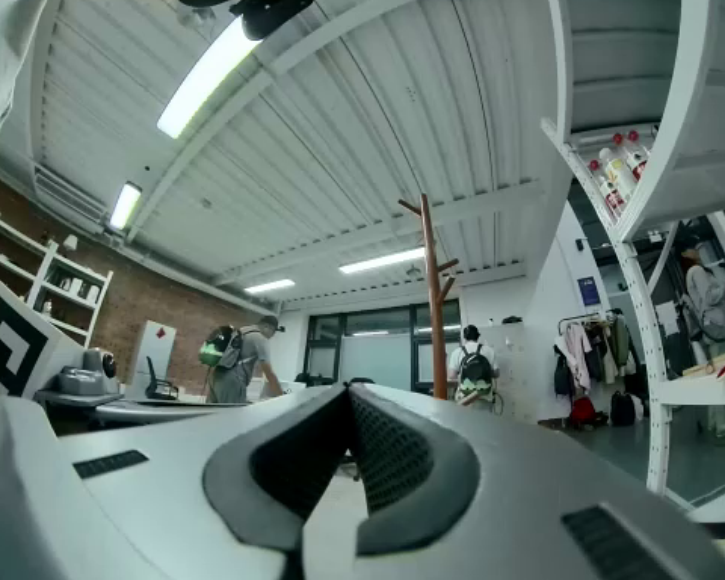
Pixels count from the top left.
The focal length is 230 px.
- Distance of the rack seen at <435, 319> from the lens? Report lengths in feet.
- That's 1.9 ft.
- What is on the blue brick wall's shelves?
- The brick wall is brown, not blue.
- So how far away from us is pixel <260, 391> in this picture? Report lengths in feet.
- Roughly 8.1 ft.
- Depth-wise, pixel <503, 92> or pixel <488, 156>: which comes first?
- pixel <503, 92>
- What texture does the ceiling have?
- The ceiling has a ribbed, corrugated texture.
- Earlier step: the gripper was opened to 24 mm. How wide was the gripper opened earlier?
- 24 mm
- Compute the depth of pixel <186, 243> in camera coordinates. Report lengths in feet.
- Maybe 10.5 ft.
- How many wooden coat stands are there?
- There is one wooden coat stand.
